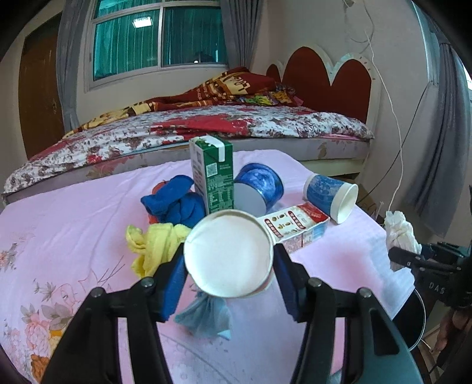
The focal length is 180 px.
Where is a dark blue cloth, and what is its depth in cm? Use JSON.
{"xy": [173, 204], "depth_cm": 20.3}
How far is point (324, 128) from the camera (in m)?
0.673
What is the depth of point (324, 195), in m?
0.267
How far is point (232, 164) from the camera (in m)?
0.213
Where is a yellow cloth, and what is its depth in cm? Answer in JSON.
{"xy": [156, 247], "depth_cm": 16.9}
